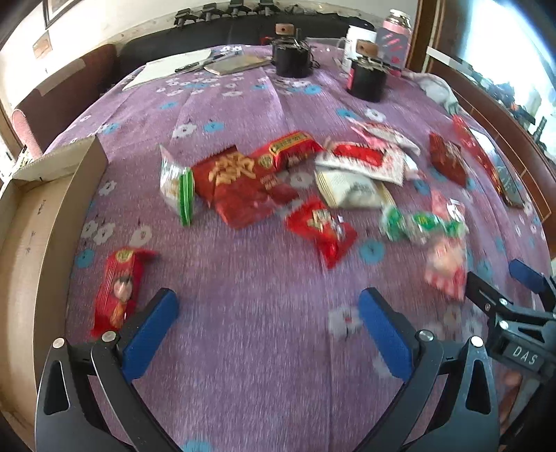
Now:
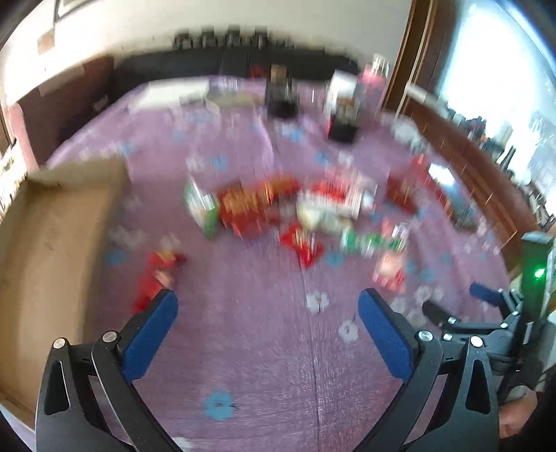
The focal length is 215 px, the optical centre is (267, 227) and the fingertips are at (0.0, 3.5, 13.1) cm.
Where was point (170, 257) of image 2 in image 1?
[130, 259]
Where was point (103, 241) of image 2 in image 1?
[69, 238]
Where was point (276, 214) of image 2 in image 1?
[284, 187]
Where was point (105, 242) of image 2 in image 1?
[73, 239]
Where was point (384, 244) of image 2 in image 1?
[439, 226]
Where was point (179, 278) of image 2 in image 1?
[145, 283]
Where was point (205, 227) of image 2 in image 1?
[181, 212]
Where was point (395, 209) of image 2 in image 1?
[442, 178]
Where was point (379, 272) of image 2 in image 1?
[434, 267]
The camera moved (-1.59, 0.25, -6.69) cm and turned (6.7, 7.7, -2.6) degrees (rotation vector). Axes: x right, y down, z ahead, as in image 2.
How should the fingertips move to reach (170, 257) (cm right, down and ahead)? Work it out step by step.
In image 1: (130, 259)
Lens distortion: too large to triangulate
Depth by eye ≈ 15.9 cm
Right of the camera ≈ -7.8 cm
Down from the camera ≈ 2.4 cm
From the fingertips = (right, down, depth) - fingertips = (-7.8, 2.4, 15.9) - (0.0, 3.5, 13.1) = (-7.8, -1.1, 2.8) cm
Would the fingertips close on that exact spot? no
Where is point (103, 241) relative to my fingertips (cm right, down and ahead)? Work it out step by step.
In image 1: (69, 238)
Lens distortion: too large to triangulate
Depth by eye ≈ 15.0 cm
Right of the camera ≈ -14.7 cm
Down from the camera ≈ 1.2 cm
From the fingertips = (right, down, depth) - fingertips = (-14.7, 1.2, 15.0) - (0.0, 3.5, 13.1) = (-14.7, -2.3, 1.9) cm
Would the fingertips close on that exact spot? no
